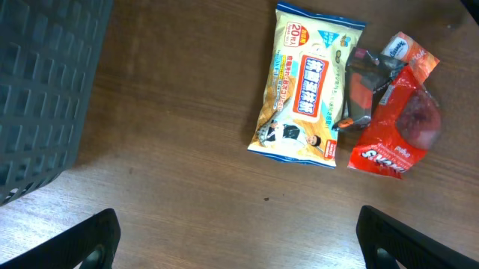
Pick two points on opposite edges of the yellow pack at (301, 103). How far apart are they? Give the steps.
Real size ≈ 22.3 cm
Edges: (289, 161), (321, 14)
Size in the image = √((321 - 289)² + (161 - 14)²) = 150 px
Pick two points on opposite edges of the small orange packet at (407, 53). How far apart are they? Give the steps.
Real size ≈ 7.8 cm
Edges: (390, 40), (430, 72)
Size in the image = √((430 - 390)² + (72 - 40)²) = 51 px
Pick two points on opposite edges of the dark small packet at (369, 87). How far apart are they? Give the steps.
Real size ≈ 11.8 cm
Edges: (357, 129), (379, 54)
Size in the image = √((379 - 357)² + (129 - 54)²) = 78 px
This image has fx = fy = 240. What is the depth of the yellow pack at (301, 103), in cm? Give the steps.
Depth = focal length × real size / size in the image = 240 × 22.3 / 150 = 35.7 cm
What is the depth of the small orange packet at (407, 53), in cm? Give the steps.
Depth = focal length × real size / size in the image = 240 × 7.8 / 51 = 36.7 cm
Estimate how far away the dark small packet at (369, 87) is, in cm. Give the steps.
Depth = focal length × real size / size in the image = 240 × 11.8 / 78 = 36.3 cm
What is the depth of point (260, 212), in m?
0.384
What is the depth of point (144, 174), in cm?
37.8
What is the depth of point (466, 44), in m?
0.390
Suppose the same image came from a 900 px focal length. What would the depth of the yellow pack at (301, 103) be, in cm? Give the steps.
Depth = focal length × real size / size in the image = 900 × 22.3 / 150 = 133.8 cm
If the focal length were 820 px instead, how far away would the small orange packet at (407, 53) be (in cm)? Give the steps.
Depth = focal length × real size / size in the image = 820 × 7.8 / 51 = 125.4 cm
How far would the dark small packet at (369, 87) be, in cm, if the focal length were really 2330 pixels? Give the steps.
Depth = focal length × real size / size in the image = 2330 × 11.8 / 78 = 352.5 cm
